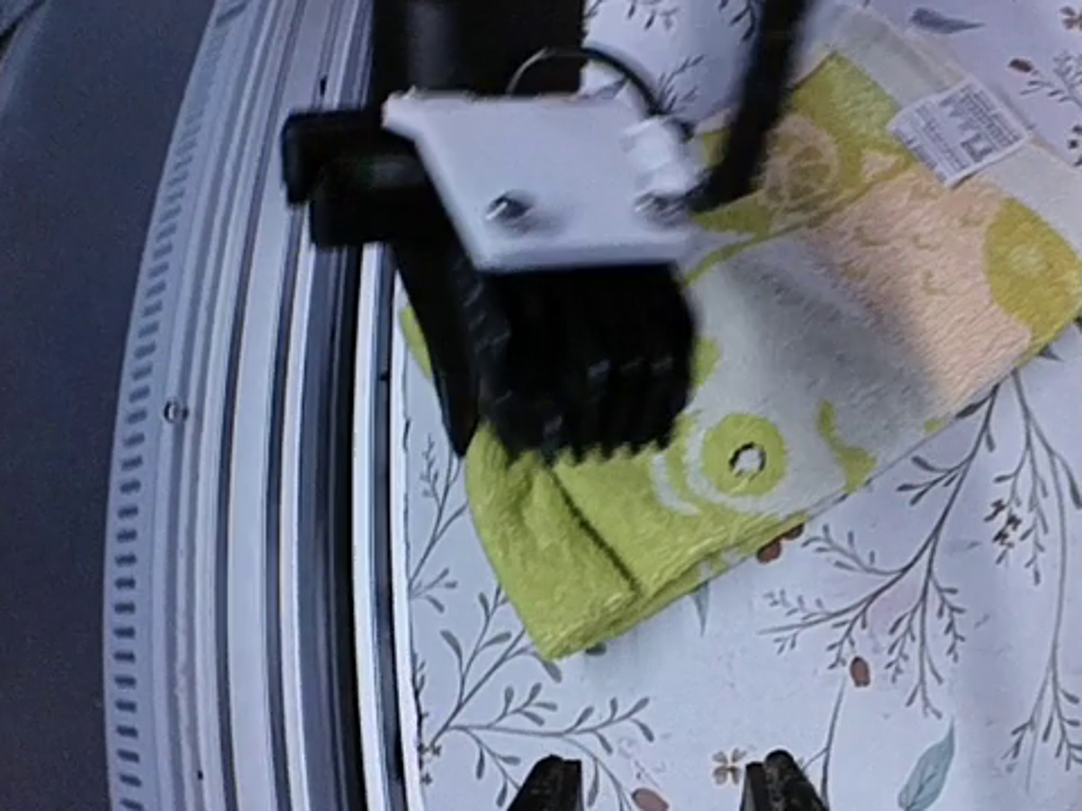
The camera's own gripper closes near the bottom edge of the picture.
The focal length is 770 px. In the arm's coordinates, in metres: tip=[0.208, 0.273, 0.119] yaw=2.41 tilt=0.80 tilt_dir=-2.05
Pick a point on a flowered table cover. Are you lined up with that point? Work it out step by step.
Flowered table cover: pixel (1062, 665)
Where the gripper would land if lowered straight down: (769, 707)
Gap right in the image ≈ 0.082 m
Gap up in the image ≈ 0.003 m
Image right, in the arm's axes = (cos(yaw), sin(yaw)) = (cos(2.41), sin(2.41)) = (-0.744, 0.668)
Image up, in the arm's axes = (-sin(yaw), cos(yaw)) = (-0.668, -0.744)
Move = gap right × image right + gap up × image up = 0.082 × (-0.744, 0.668) + 0.003 × (-0.668, -0.744) = (-0.063, 0.053) m
New position = tip + move = (0.208, 0.273) + (-0.063, 0.053) = (0.145, 0.326) m
Length of the move = √((-0.063)² + 0.053²) = 0.082 m
Lined up (within 0.02 m)? 0.082 ≥ 0.02, so no
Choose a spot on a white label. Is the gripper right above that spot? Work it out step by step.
White label: pixel (956, 131)
Where the gripper would land if lowered straight down: (769, 707)
Gap right in the image ≈ 0.072 m
Gap up in the image ≈ 0.160 m
Image right, in the arm's axes = (cos(yaw), sin(yaw)) = (cos(2.41), sin(2.41)) = (-0.744, 0.668)
Image up, in the arm's axes = (-sin(yaw), cos(yaw)) = (-0.668, -0.744)
Move = gap right × image right + gap up × image up = 0.072 × (-0.744, 0.668) + 0.160 × (-0.668, -0.744) = (-0.160, -0.071) m
New position = tip + move = (0.208, 0.273) + (-0.160, -0.071) = (0.048, 0.202) m
Length of the move = √((-0.160)² + (-0.071)²) = 0.175 m
Lined up (within 0.02 m)? 0.175 ≥ 0.02, so no
